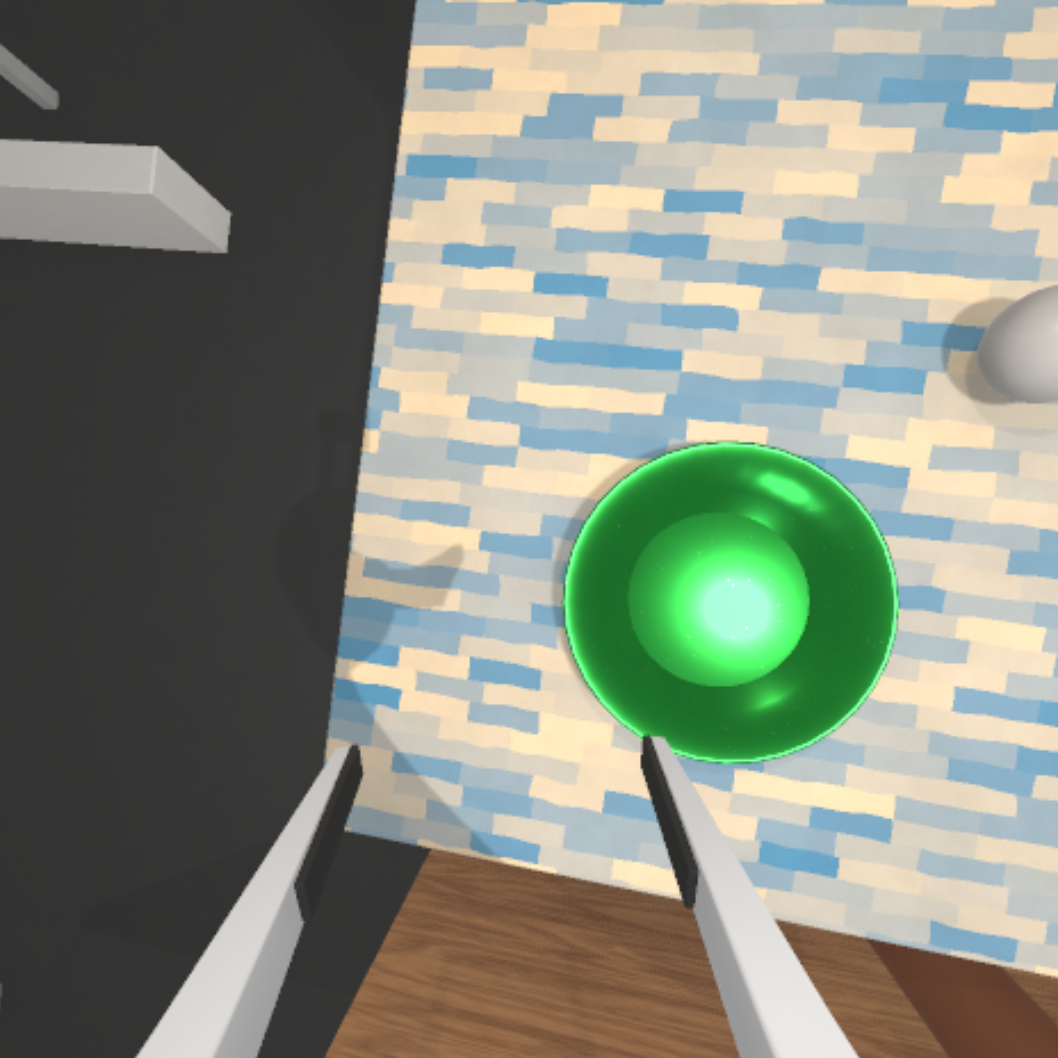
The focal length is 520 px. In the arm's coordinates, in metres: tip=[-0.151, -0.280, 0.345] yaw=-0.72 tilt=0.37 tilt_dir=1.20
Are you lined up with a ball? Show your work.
Ball: pixel (1056, 343)
Where the gripper would land: (561, 607)
Gap right in the picture ≈ 0.278 m
Gap up in the picture ≈ 0.148 m
Picture right, in the arm's axes = (cos(yaw), sin(yaw)) = (cos(-0.72), sin(-0.72)) = (0.752, -0.659)
Picture up, in the arm's axes = (-sin(yaw), cos(yaw)) = (0.659, 0.752)
Move = gap right × picture right + gap up × picture up = 0.278 × (0.752, -0.659) + 0.148 × (0.659, 0.752) = (0.307, -0.072) m
New position = tip + move = (-0.151, -0.280) + (0.307, -0.072) = (0.156, -0.352) m
Distance to move = √(0.307² + (-0.072)²) = 0.315 m
Lined up (within 0.02 m)? 0.315 ≥ 0.02, so no
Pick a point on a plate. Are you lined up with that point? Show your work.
Plate: pixel (730, 603)
Where the gripper would land: (561, 607)
Gap right in the picture ≈ 0.118 m
Gap up in the picture ≈ 0.002 m
Picture right, in the arm's axes = (cos(yaw), sin(yaw)) = (cos(-0.72), sin(-0.72)) = (0.752, -0.659)
Picture up, in the arm's axes = (-sin(yaw), cos(yaw)) = (0.659, 0.752)
Move = gap right × picture right + gap up × picture up = 0.118 × (0.752, -0.659) + 0.002 × (0.659, 0.752) = (0.090, -0.076) m
New position = tip + move = (-0.151, -0.280) + (0.090, -0.076) = (-0.061, -0.356) m
Distance to move = √(0.090² + (-0.076)²) = 0.118 m
Lined up (within 0.02 m)? 0.118 ≥ 0.02, so no
